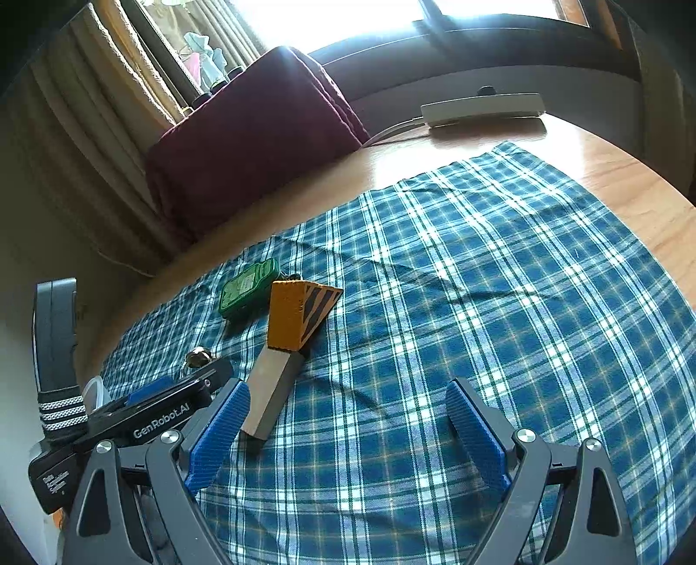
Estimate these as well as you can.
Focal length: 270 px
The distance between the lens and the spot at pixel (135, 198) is forty-eight centimetres.
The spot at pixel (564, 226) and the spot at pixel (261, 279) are twenty-four centimetres apart.
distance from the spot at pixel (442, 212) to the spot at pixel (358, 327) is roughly twelve centimetres
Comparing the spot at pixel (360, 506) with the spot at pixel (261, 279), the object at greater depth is the spot at pixel (261, 279).
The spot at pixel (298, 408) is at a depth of fifteen centimetres.
